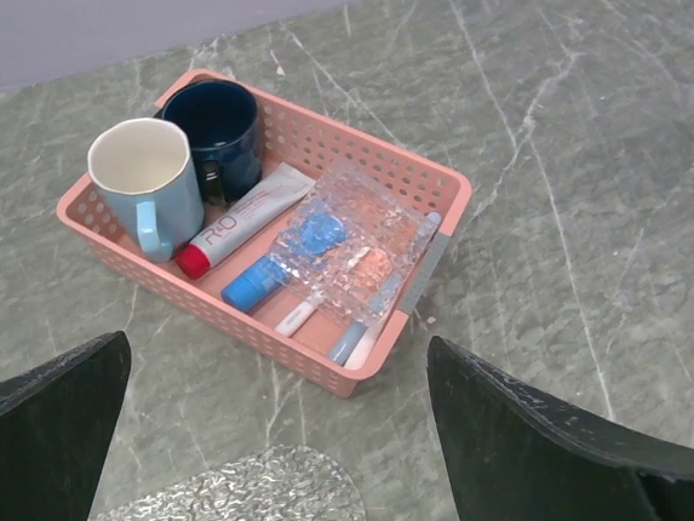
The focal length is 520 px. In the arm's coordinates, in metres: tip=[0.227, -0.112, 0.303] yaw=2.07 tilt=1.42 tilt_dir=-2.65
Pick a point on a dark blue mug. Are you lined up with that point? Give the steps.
Dark blue mug: pixel (214, 112)
Spot straight below the gripper: (284, 499)
Gap right in the picture ≈ -0.076 m
Gap up in the picture ≈ 0.345 m
Picture right, in the arm's axes = (cos(yaw), sin(yaw)) = (cos(2.07), sin(2.07)) = (-0.479, 0.878)
Picture up, in the arm's axes = (-sin(yaw), cos(yaw)) = (-0.878, -0.479)
Move = gap right × picture right + gap up × picture up = -0.076 × (-0.479, 0.878) + 0.345 × (-0.878, -0.479) = (-0.267, -0.232) m
Target = tip + move = (0.227, -0.112) + (-0.267, -0.232) = (-0.040, -0.344) m
Distance to move = √((-0.267)² + (-0.232)²) = 0.354 m
Lined up (within 0.02 m)? 0.354 ≥ 0.02, so no
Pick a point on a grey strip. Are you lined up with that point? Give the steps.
Grey strip: pixel (265, 515)
Spot straight below the gripper: (284, 499)
Gap right in the picture ≈ -0.013 m
Gap up in the picture ≈ -0.012 m
Picture right, in the arm's axes = (cos(yaw), sin(yaw)) = (cos(2.07), sin(2.07)) = (-0.479, 0.878)
Picture up, in the arm's axes = (-sin(yaw), cos(yaw)) = (-0.878, -0.479)
Move = gap right × picture right + gap up × picture up = -0.013 × (-0.479, 0.878) + (-0.012) × (-0.878, -0.479) = (0.017, -0.006) m
Target = tip + move = (0.227, -0.112) + (0.017, -0.006) = (0.244, -0.118) m
Distance to move = √(0.017² + (-0.006)²) = 0.018 m
Lined up (within 0.02 m)? 0.018 < 0.02, so yes
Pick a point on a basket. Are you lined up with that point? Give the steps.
Basket: pixel (308, 137)
Spot straight below the gripper: (284, 499)
Gap right in the picture ≈ 0.017 m
Gap up in the picture ≈ 0.318 m
Picture right, in the arm's axes = (cos(yaw), sin(yaw)) = (cos(2.07), sin(2.07)) = (-0.479, 0.878)
Picture up, in the arm's axes = (-sin(yaw), cos(yaw)) = (-0.878, -0.479)
Move = gap right × picture right + gap up × picture up = 0.017 × (-0.479, 0.878) + 0.318 × (-0.878, -0.479) = (-0.287, -0.137) m
Target = tip + move = (0.227, -0.112) + (-0.287, -0.137) = (-0.060, -0.249) m
Distance to move = √((-0.287)² + (-0.137)²) = 0.318 m
Lined up (within 0.02 m)? 0.318 ≥ 0.02, so no
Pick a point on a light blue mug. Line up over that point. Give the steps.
Light blue mug: pixel (139, 158)
Spot straight below the gripper: (284, 499)
Gap right in the picture ≈ -0.130 m
Gap up in the picture ≈ 0.262 m
Picture right, in the arm's axes = (cos(yaw), sin(yaw)) = (cos(2.07), sin(2.07)) = (-0.479, 0.878)
Picture up, in the arm's axes = (-sin(yaw), cos(yaw)) = (-0.878, -0.479)
Move = gap right × picture right + gap up × picture up = -0.130 × (-0.479, 0.878) + 0.262 × (-0.878, -0.479) = (-0.168, -0.240) m
Target = tip + move = (0.227, -0.112) + (-0.168, -0.240) = (0.059, -0.352) m
Distance to move = √((-0.168)² + (-0.240)²) = 0.293 m
Lined up to begin with (within 0.02 m)? 0.293 ≥ 0.02, so no
